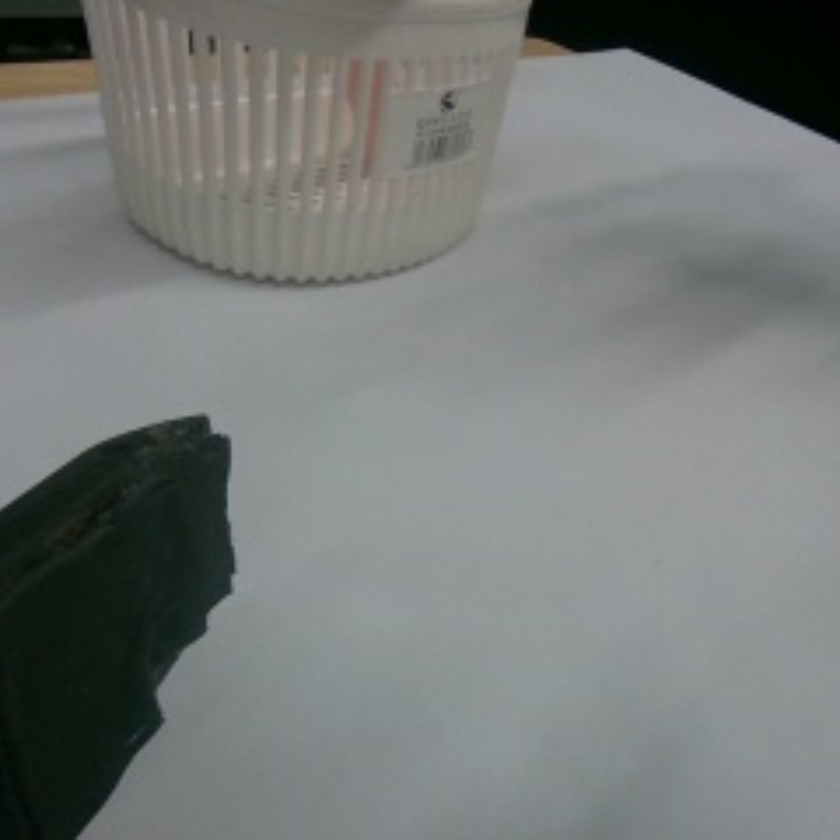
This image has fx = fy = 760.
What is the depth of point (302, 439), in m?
0.22
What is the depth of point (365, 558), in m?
0.19
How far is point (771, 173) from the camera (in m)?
0.50
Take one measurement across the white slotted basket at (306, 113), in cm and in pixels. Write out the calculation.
Physical size ≈ 13.6 cm
Edges: (110, 141), (495, 141)
Size in the image = 495 - 110 = 385 px
